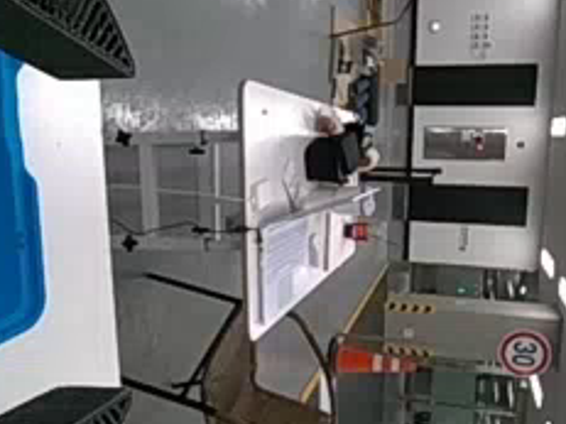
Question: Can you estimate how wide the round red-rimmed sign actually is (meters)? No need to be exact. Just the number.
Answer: 0.5

